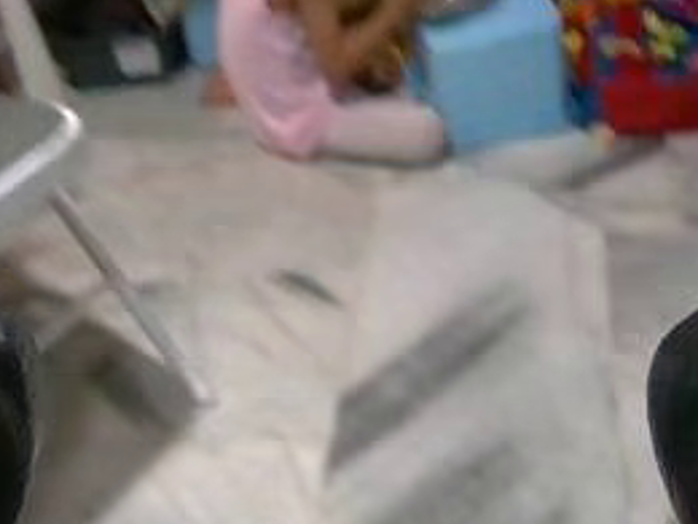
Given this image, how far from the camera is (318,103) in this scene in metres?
1.683

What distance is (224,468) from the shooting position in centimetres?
122.3

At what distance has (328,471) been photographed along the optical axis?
3.954 ft

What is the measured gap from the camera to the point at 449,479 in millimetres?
1176

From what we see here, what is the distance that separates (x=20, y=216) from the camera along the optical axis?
1.012 meters

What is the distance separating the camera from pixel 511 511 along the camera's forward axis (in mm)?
1133
